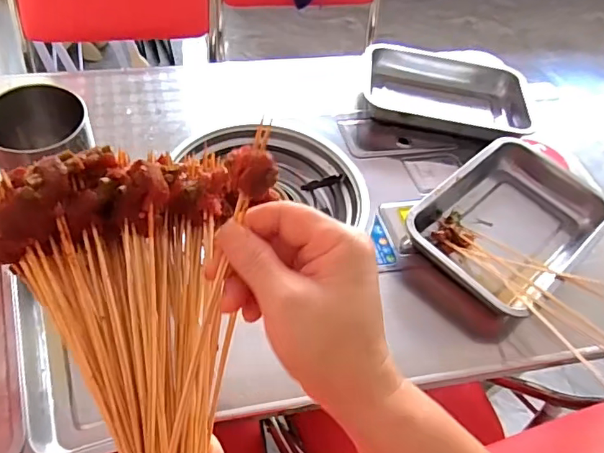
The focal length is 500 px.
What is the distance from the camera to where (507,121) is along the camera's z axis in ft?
3.28

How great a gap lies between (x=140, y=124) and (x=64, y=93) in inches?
8.88

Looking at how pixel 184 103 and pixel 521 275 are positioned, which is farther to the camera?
pixel 184 103

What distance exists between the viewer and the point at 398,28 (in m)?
2.57

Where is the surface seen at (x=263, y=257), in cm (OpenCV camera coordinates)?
(-2.0, 1.6, 24.7)

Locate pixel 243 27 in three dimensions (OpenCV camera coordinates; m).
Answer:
(-0.280, -0.922, 2.332)

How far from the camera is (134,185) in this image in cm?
26.6

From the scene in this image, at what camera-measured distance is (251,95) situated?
982 millimetres

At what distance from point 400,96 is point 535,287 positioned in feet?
1.57

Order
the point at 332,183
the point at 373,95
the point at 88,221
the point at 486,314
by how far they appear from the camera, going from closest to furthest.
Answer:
the point at 88,221 < the point at 486,314 < the point at 332,183 < the point at 373,95

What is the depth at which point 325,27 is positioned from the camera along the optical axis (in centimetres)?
230.5

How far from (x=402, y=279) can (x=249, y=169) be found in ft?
1.97

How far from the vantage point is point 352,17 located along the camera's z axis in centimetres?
227.2

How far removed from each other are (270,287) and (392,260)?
567 mm

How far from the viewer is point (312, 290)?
0.759 ft

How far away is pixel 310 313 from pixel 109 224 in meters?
0.14

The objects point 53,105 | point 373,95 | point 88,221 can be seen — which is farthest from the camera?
point 373,95

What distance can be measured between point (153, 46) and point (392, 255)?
5.683 ft

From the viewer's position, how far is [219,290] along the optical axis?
0.871 feet

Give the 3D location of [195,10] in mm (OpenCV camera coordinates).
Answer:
(-233, -463, 1070)

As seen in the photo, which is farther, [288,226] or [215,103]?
[215,103]

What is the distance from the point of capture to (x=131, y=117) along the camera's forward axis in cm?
86.4

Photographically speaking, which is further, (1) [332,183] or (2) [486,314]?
(1) [332,183]
